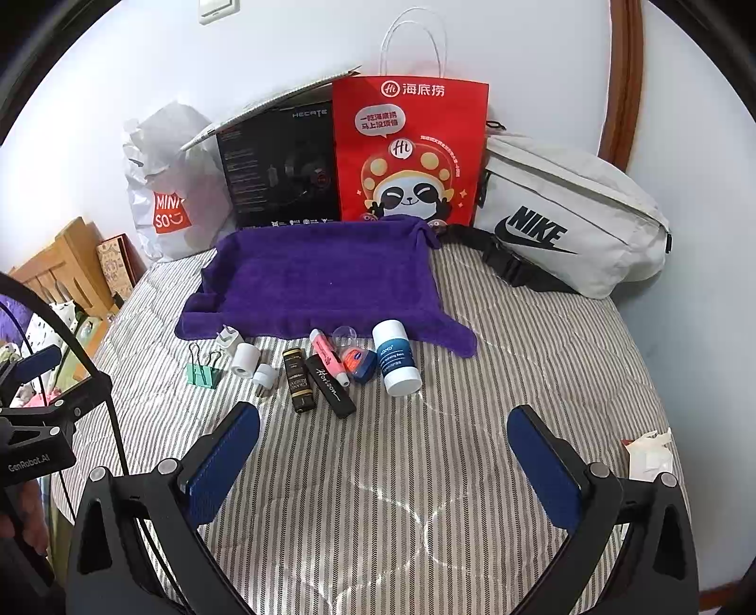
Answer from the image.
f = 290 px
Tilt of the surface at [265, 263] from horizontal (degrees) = 2
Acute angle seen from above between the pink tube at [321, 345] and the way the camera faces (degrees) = 29
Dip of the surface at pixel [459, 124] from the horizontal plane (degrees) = 87
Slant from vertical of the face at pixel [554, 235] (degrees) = 7
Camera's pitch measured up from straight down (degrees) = 46
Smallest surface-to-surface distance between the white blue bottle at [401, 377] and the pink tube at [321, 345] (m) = 0.033
